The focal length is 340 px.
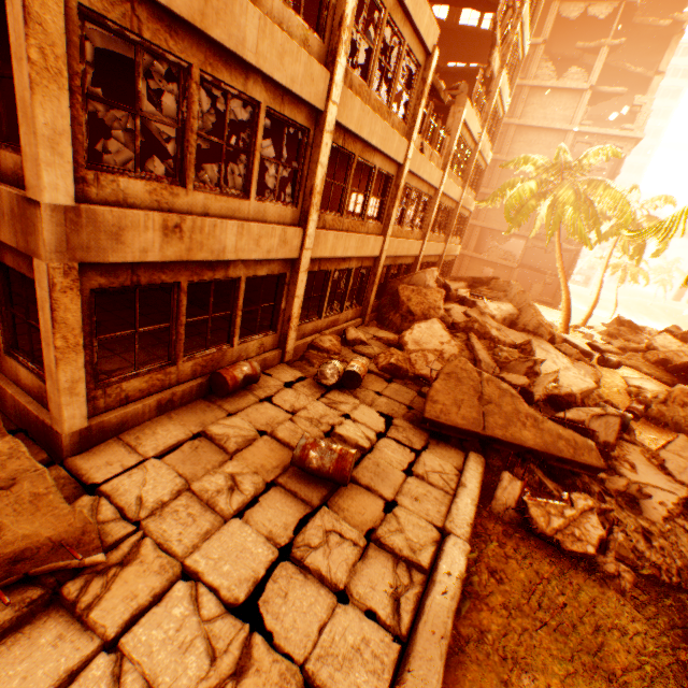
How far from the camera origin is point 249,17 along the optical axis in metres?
4.96

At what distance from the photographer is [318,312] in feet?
34.2

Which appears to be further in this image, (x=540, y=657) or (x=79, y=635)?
(x=540, y=657)

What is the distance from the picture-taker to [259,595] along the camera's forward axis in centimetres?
382

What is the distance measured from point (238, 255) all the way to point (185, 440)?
3402 millimetres

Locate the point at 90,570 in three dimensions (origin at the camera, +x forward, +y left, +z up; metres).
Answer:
(3.65, 2.68, -2.40)

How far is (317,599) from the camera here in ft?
12.8

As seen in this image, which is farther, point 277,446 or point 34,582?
point 277,446

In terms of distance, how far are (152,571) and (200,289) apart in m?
9.81

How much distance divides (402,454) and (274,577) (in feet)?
11.0

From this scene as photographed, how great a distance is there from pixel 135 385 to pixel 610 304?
77466 millimetres

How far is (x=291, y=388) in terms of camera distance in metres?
8.05

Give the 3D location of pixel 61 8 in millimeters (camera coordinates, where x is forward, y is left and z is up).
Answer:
(3303, 2709, 3225)

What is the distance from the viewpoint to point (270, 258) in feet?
23.8

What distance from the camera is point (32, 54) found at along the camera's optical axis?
325 cm

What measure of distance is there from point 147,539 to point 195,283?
391 centimetres

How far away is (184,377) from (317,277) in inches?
496

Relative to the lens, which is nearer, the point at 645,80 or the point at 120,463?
the point at 120,463

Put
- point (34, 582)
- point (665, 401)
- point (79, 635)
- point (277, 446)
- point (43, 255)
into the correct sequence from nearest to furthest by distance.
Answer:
point (79, 635) < point (34, 582) < point (43, 255) < point (277, 446) < point (665, 401)

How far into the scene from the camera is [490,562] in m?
5.07

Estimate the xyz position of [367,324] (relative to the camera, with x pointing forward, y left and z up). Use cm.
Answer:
(1311, -88, 76)

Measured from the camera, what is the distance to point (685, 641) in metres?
5.44

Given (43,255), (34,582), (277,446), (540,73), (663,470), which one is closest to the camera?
(34,582)
